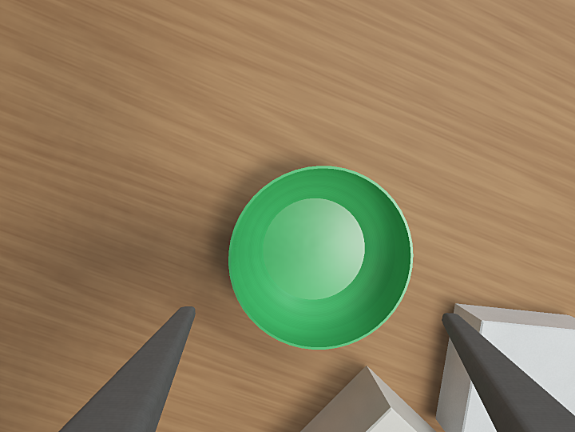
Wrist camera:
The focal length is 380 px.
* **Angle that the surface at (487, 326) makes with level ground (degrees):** 2
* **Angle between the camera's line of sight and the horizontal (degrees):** 83
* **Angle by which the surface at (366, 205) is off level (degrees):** 48
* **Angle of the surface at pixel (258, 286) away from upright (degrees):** 44
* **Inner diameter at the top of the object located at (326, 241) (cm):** 9.0
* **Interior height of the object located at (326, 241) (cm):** 2.7
